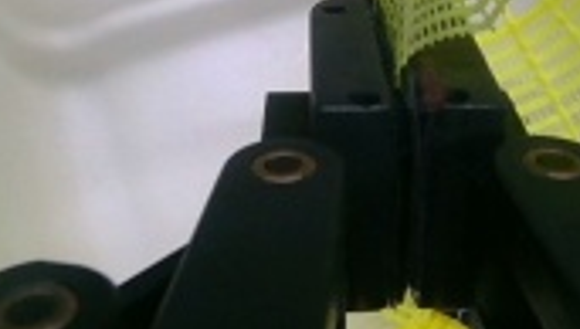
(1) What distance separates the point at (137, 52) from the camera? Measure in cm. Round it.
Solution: Looks like 25 centimeters.
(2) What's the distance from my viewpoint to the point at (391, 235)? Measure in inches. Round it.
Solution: Its depth is about 4 inches.
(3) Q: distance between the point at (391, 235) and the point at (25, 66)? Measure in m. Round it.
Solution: They're about 0.19 meters apart.
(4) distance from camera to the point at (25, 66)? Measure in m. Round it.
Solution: The point at (25, 66) sits about 0.25 meters away.
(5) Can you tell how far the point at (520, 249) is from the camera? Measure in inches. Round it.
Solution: 3 inches from the camera.
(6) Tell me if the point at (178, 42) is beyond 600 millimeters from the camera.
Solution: nope
